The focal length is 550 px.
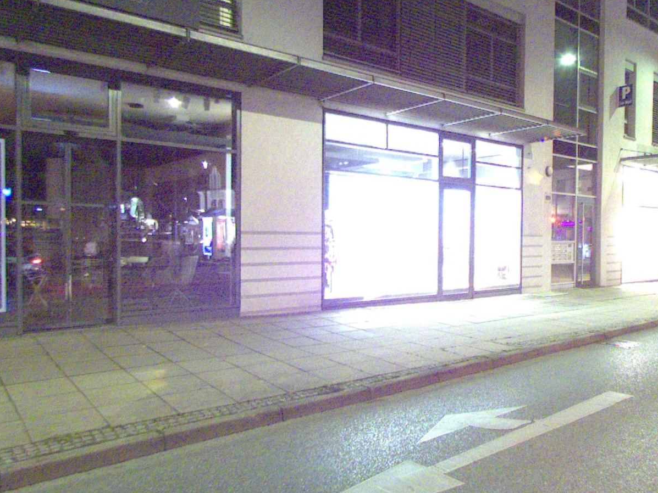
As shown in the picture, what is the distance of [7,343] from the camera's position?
646cm

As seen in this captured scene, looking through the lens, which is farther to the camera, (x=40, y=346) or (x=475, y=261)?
(x=475, y=261)

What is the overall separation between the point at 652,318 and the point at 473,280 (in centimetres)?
369

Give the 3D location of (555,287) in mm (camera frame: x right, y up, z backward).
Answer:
(6035, -1048, -14288)

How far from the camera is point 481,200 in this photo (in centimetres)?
1352

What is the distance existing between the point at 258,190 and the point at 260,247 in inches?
34.9

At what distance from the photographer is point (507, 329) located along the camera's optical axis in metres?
8.23

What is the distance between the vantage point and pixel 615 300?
12.0 meters

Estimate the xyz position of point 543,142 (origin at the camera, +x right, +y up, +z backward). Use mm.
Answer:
(5457, 2550, -13666)

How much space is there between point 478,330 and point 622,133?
11.3 metres

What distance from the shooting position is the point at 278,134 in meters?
9.12

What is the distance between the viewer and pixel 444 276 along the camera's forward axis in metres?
11.9

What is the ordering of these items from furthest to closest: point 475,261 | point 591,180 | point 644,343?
point 591,180 > point 475,261 > point 644,343

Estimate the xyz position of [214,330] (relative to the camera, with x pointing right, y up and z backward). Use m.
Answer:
(-1.55, -1.10, -7.49)

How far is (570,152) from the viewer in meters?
14.7

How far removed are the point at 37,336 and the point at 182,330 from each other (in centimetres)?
171

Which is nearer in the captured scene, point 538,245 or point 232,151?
point 232,151

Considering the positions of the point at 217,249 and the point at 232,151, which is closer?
the point at 232,151

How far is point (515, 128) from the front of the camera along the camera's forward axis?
39.8 feet

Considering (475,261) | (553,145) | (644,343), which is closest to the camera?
(644,343)

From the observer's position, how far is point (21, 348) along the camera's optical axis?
6267 mm

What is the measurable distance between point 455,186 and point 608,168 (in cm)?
668

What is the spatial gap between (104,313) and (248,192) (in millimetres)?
2919
